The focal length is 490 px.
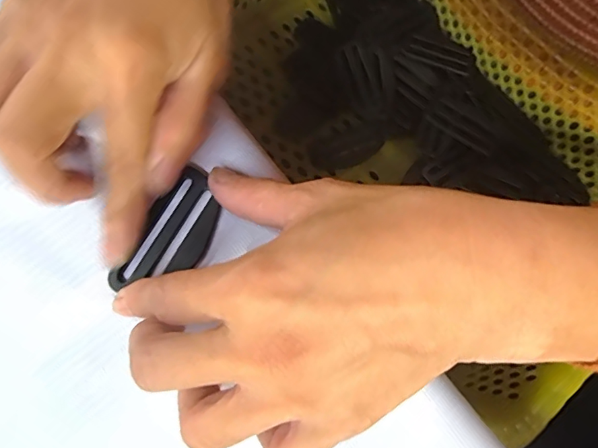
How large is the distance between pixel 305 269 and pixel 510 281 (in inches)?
2.27

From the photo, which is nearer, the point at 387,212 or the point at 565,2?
the point at 387,212

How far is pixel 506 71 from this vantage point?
0.377 metres

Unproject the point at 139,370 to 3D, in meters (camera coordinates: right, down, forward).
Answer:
(-0.049, 0.045, 0.150)

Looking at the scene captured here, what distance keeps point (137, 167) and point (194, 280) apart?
0.192 ft

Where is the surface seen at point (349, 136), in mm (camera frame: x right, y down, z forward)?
(39, -68, 376)

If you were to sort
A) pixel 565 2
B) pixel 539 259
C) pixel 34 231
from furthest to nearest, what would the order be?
pixel 565 2 > pixel 34 231 > pixel 539 259

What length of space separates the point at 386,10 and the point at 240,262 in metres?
0.321

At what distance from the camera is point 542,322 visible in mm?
142

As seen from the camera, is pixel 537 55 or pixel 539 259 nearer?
pixel 539 259

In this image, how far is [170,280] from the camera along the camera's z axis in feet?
0.538

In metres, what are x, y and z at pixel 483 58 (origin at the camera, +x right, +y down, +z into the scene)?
(0.147, -0.131, 0.388)

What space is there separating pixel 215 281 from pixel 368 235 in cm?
4.8

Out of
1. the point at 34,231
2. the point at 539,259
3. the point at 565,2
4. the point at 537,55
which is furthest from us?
the point at 537,55

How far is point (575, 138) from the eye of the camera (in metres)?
0.369

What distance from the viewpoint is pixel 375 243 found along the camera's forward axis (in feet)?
0.448

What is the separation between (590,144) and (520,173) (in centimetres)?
5.2

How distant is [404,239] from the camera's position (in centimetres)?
13.6

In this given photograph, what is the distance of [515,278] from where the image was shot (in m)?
0.137

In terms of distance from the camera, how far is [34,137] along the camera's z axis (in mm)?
166

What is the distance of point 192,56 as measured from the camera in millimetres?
187

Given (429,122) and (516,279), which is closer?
(516,279)

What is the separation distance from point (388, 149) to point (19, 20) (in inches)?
10.62
